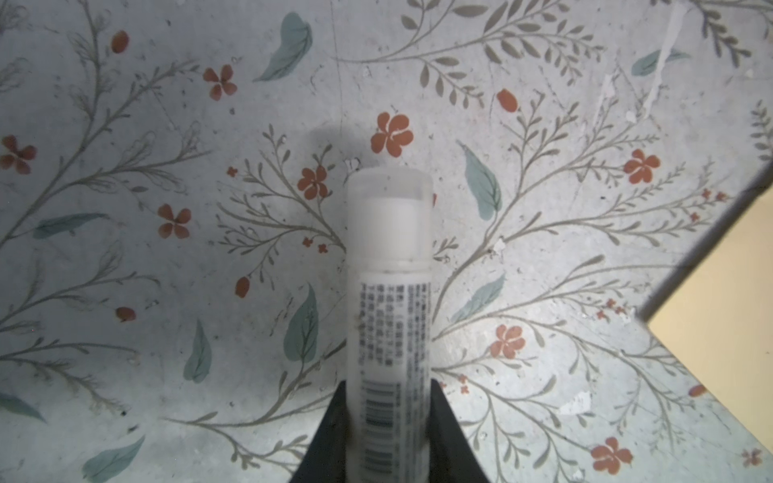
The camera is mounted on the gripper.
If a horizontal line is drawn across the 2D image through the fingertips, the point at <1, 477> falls below it.
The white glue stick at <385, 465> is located 2.7 centimetres from the end effector's fingertips.
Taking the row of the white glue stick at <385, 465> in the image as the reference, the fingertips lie above it.
